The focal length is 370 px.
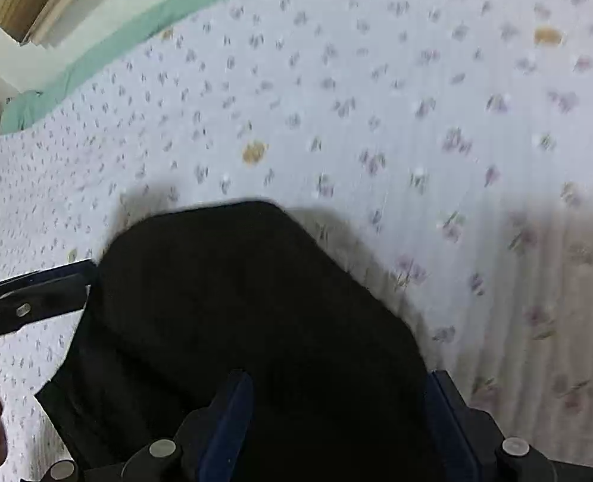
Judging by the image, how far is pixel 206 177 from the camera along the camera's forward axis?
27.2 cm

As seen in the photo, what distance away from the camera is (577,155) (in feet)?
0.477

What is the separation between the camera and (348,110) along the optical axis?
22.4cm

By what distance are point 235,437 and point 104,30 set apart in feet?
2.344

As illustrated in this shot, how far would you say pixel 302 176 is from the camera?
0.739ft

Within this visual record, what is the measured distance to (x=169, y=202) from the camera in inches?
11.34

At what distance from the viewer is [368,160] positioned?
0.205 meters

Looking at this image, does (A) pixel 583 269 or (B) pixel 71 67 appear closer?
(A) pixel 583 269

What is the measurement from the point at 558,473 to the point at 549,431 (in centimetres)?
7.6

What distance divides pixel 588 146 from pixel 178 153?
11.86 inches

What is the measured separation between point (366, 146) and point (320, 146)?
31mm

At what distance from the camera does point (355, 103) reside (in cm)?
22.4

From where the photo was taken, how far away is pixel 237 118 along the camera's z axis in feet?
0.911

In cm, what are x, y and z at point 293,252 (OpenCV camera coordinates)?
(-0.2, 0.6, 18.3)

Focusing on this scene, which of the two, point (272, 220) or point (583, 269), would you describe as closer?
point (583, 269)

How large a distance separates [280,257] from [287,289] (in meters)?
0.017

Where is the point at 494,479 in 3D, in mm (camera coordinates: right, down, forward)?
(42, 51, 58)

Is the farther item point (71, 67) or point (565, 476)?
point (71, 67)

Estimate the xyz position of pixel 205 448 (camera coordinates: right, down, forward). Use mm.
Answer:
(-22, 47, 73)

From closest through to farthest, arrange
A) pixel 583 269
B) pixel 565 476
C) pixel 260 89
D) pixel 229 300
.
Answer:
pixel 565 476 → pixel 583 269 → pixel 229 300 → pixel 260 89

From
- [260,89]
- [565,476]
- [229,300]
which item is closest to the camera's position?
[565,476]

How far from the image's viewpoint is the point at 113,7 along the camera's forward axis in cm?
48.7
